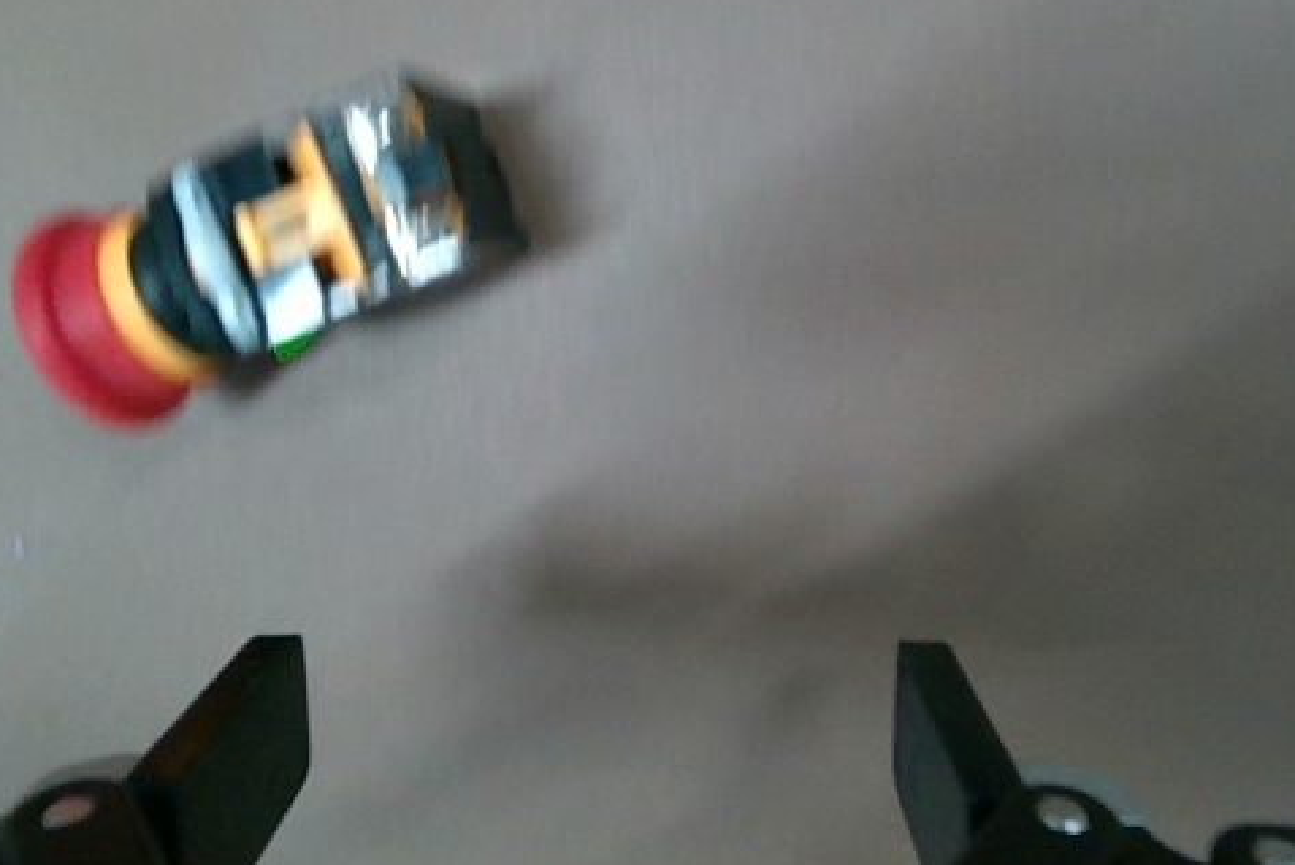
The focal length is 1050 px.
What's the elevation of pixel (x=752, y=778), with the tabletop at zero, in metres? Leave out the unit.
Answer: 0.000
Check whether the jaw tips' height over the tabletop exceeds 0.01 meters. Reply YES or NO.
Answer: YES.
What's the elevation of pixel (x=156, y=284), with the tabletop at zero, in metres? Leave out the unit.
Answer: 0.034
